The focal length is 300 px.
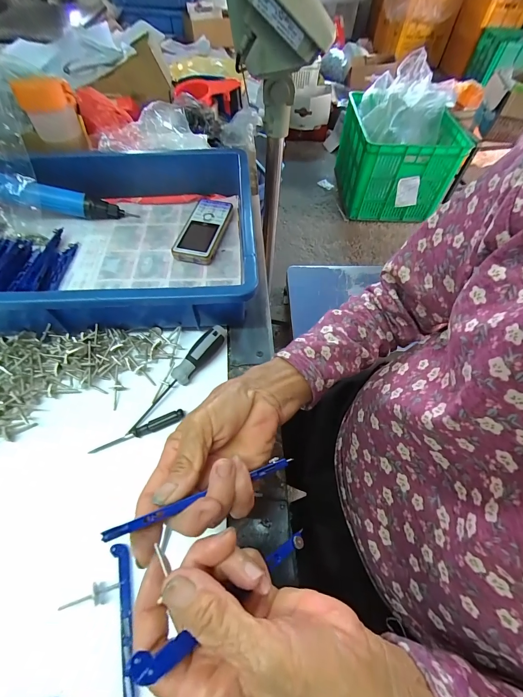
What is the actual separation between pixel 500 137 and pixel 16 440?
2086 millimetres

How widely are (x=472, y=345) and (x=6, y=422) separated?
0.403 metres

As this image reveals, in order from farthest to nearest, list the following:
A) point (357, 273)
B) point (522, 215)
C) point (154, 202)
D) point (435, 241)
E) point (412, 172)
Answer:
point (412, 172) → point (357, 273) → point (154, 202) → point (435, 241) → point (522, 215)

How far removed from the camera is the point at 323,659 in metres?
0.125

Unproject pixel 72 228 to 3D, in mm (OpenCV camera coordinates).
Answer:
(-285, -180, 456)

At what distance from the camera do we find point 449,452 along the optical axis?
210mm

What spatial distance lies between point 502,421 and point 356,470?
14.9 centimetres

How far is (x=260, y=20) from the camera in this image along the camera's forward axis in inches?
17.64

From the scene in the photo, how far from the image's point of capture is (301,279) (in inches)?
47.11

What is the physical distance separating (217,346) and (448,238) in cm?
23.7

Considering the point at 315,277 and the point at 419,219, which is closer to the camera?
the point at 315,277

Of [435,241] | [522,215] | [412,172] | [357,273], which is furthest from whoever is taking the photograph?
[412,172]

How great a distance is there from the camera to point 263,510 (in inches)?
10.09

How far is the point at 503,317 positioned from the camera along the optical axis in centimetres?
16.9

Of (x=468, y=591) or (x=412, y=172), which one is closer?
(x=468, y=591)

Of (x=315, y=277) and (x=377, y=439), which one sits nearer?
(x=377, y=439)

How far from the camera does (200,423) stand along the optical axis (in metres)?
0.202

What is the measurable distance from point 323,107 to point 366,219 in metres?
1.160

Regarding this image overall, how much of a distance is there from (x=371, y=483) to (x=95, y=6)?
175.4cm

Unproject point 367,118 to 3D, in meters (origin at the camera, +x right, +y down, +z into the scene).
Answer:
(0.556, -1.209, 1.592)

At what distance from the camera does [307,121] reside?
86.17 inches

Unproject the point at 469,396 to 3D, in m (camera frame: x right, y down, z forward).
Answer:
(0.122, 0.028, 0.177)

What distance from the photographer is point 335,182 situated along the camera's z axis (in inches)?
73.37
